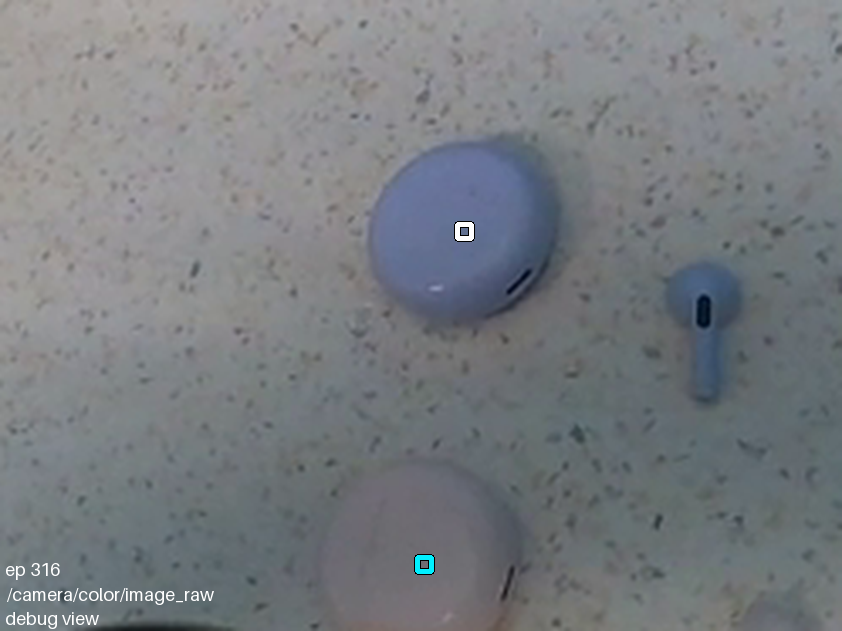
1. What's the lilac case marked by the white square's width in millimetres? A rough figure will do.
51mm.
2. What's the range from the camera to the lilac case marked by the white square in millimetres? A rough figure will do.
337mm.
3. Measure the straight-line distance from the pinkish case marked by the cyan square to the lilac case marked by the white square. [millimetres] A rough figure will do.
87mm.
